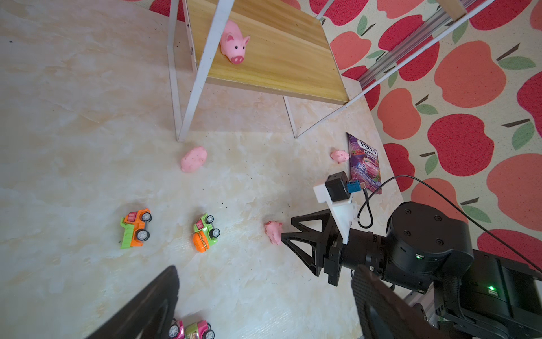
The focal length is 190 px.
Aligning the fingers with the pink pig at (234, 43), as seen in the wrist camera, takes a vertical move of 4.3in up.
